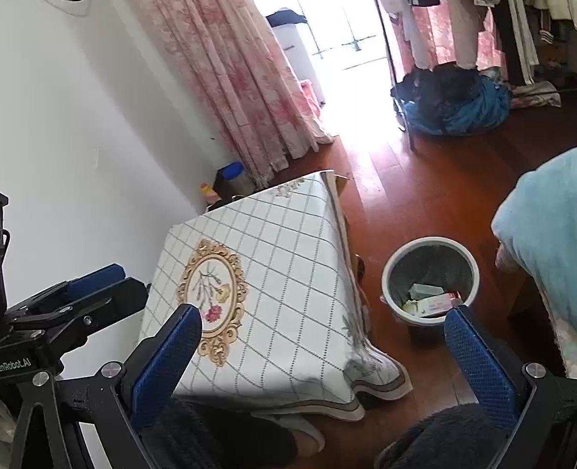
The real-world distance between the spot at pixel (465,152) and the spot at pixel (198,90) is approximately 137 cm.
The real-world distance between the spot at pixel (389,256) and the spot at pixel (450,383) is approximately 52 cm.
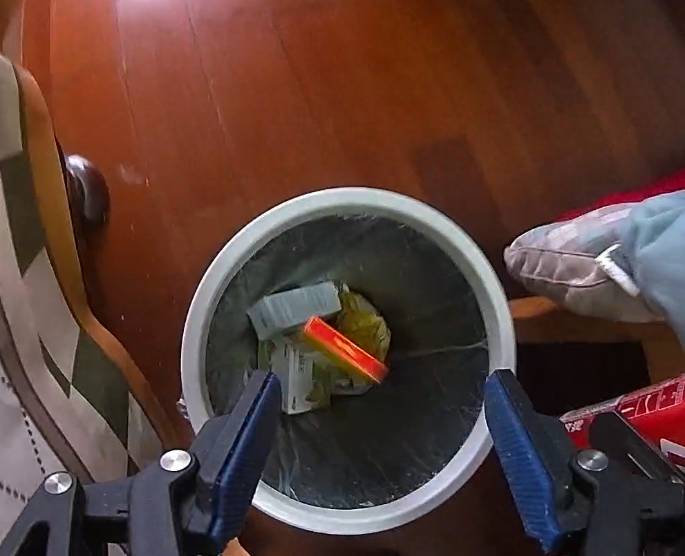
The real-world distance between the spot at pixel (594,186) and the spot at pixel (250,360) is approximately 69 cm.
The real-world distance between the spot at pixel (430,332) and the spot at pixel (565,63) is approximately 72 cm.
